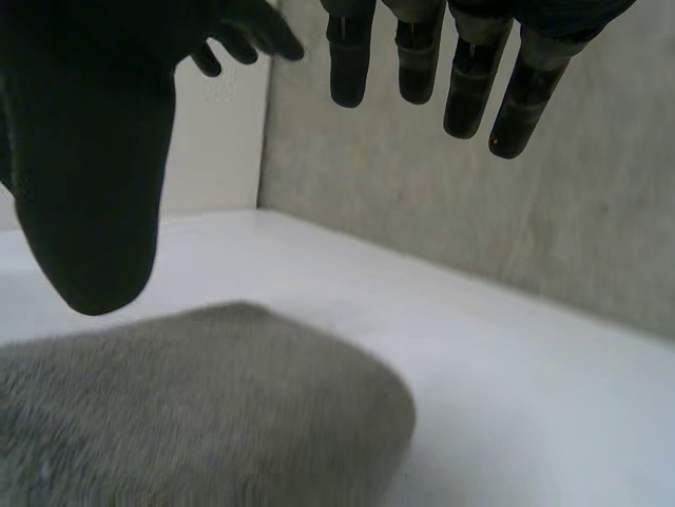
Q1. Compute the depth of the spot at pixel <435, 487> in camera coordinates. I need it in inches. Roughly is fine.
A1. 10 in

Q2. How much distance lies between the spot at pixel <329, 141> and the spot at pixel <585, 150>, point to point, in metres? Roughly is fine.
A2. 0.45 m

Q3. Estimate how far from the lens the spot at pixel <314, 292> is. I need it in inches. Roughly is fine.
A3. 21 in

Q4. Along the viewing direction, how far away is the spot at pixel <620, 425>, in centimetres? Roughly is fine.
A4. 34 cm

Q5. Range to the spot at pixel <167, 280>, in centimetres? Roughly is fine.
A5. 52 cm

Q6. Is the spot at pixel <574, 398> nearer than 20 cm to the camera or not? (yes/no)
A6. No

